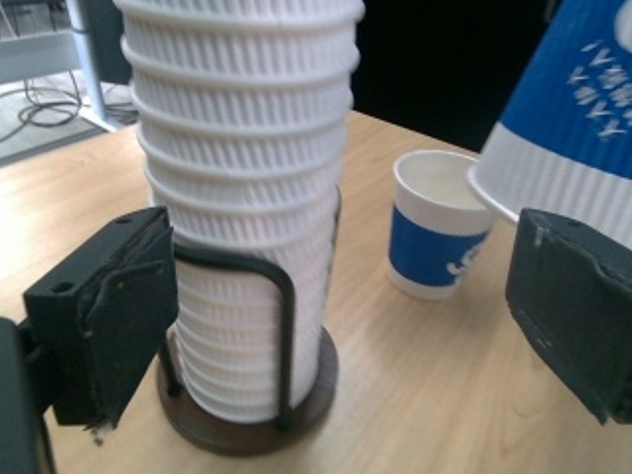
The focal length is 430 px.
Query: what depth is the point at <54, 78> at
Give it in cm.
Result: 223.9 centimetres
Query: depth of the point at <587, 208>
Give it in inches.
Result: 4.7 inches
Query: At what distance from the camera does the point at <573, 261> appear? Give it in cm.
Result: 8.0 centimetres
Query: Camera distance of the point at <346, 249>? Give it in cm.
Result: 36.4 centimetres
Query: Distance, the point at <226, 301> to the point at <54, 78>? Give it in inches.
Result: 102.7 inches
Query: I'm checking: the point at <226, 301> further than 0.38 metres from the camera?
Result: no
